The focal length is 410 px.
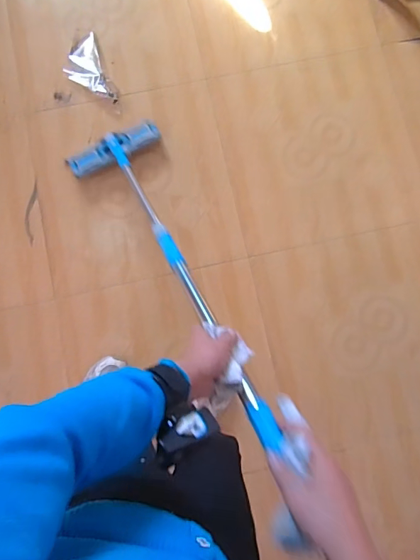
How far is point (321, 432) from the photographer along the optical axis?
4.172 feet

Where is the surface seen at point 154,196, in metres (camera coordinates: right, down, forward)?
(-0.176, -0.271, 1.254)

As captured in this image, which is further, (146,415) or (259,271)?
(259,271)

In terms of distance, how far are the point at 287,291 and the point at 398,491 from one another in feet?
2.061

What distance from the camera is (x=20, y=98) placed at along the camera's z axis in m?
1.240

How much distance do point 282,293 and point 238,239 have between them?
0.691 feet

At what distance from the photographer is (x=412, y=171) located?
1281 mm

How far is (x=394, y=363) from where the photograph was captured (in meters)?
1.280

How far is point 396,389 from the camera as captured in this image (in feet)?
4.179

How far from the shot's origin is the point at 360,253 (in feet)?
4.195

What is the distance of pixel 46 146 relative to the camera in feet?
4.042

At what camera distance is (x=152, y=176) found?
4.138 feet

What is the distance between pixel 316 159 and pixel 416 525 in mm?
1085

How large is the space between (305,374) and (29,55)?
1.334m

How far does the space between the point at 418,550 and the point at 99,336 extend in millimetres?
1071

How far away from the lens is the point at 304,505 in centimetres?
42.0

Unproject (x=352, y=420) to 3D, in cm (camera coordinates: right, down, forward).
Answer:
(41.1, 39.5, 127.0)

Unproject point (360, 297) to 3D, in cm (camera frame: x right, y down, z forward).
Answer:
(45.6, 4.1, 128.5)

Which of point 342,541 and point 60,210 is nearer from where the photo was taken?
point 342,541

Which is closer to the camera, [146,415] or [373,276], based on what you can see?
[146,415]

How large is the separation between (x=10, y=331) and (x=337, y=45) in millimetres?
1371
